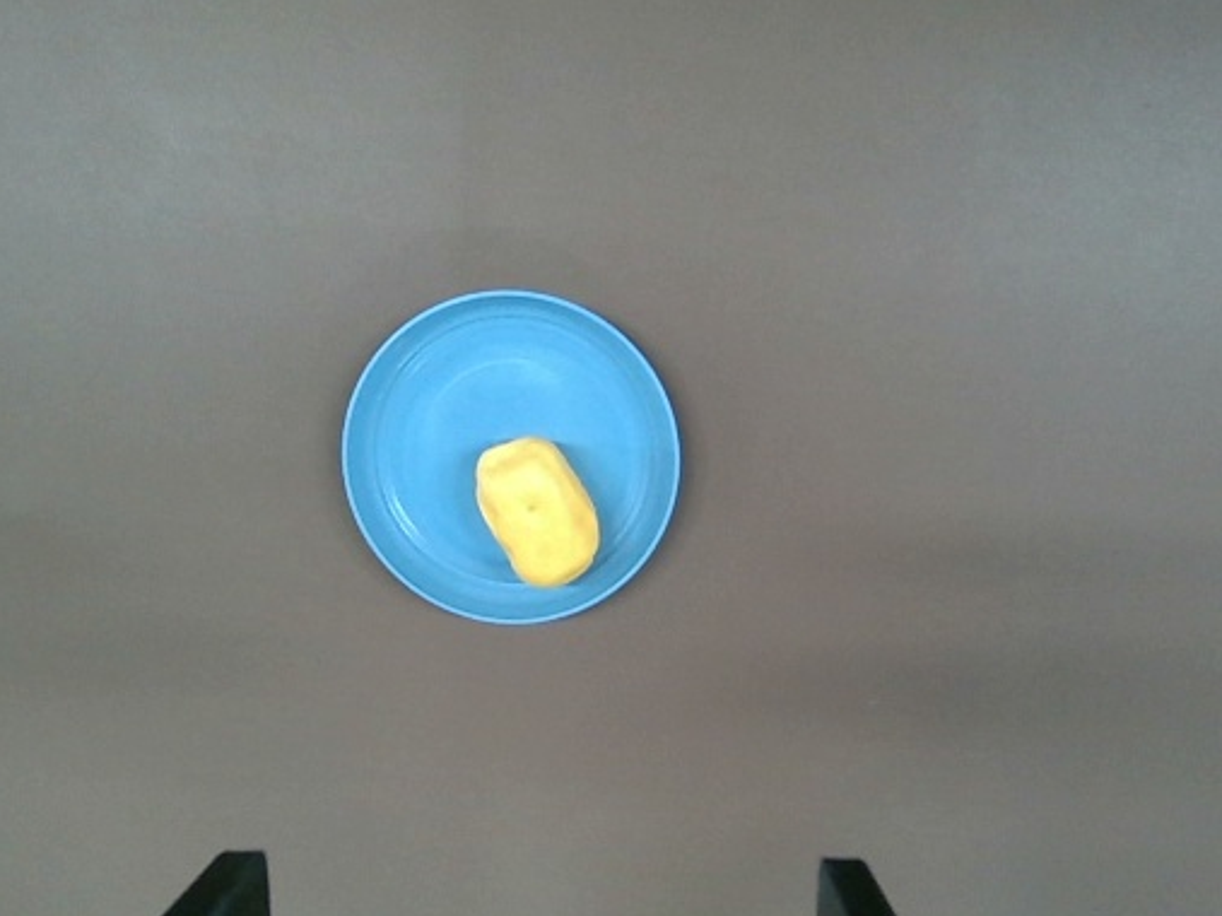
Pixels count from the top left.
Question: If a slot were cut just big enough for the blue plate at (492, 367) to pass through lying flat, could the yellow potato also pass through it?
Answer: yes

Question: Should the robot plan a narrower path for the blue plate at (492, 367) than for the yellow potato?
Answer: no

